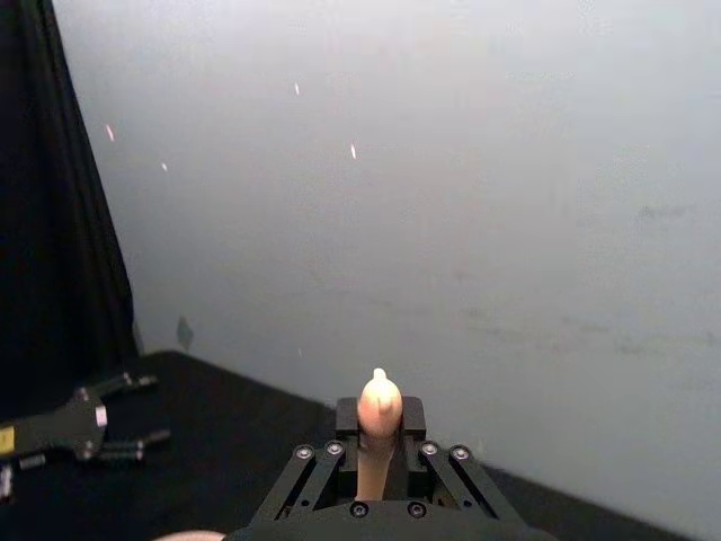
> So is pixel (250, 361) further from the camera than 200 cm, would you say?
No
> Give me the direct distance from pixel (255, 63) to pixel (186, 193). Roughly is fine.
That's roughly 27 cm.
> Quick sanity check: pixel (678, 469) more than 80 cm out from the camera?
No
